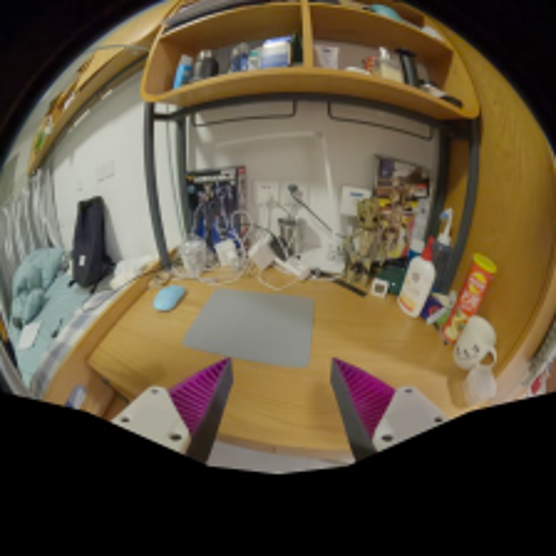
[request] Distance of the surface at x=271, y=381 from the lens?
[reply] around 34.8 cm
[request] What's the camera's distance to the wooden desk located at x=150, y=348?
[reply] around 39.1 cm
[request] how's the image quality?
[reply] Low-res and a bit soft, with strong fisheye distortion
[request] Estimate depth: the grey mouse mat located at x=256, y=323.
[reply] around 46.9 cm
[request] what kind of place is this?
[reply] A bedroom or dorm-style room with a desk
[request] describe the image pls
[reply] A fisheye view from a two-jawed gripper shows a wooden desk with a grey mat, a light-blue mouse, cables, bottles and a mug, with shelves above and a bed to the left.
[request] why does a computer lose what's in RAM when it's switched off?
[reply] RAM is volatile, so it needs power to hold its data.
